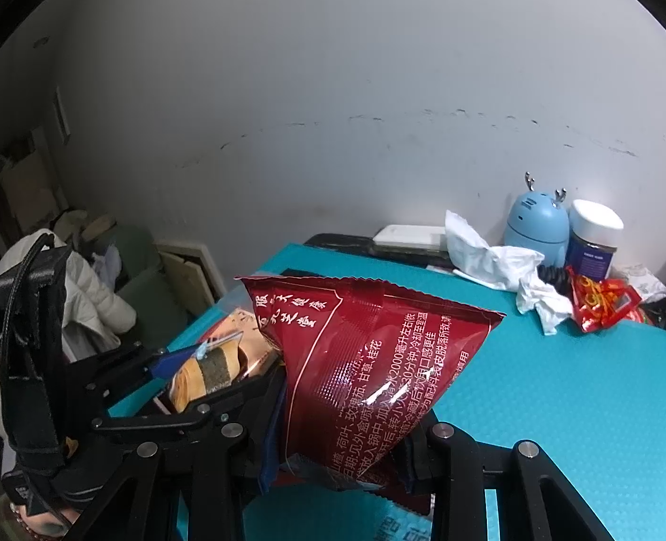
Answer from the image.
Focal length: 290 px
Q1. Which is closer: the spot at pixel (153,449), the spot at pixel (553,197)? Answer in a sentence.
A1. In this photo, of the spot at pixel (153,449) and the spot at pixel (553,197), the one closer to the camera is the spot at pixel (153,449).

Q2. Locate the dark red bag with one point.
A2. (368,368)

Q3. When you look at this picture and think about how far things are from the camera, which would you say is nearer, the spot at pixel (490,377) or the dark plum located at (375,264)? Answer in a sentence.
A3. I can't tell, because I don't see any dark plum.

